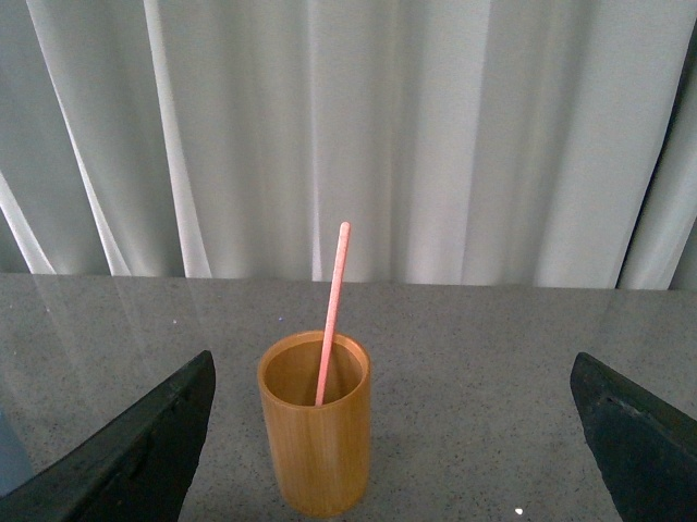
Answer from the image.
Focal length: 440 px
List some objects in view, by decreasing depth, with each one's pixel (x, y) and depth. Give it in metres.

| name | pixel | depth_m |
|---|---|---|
| white curtain | [481, 141] | 0.536 |
| pink straw | [340, 261] | 0.337 |
| orange cup | [320, 455] | 0.303 |

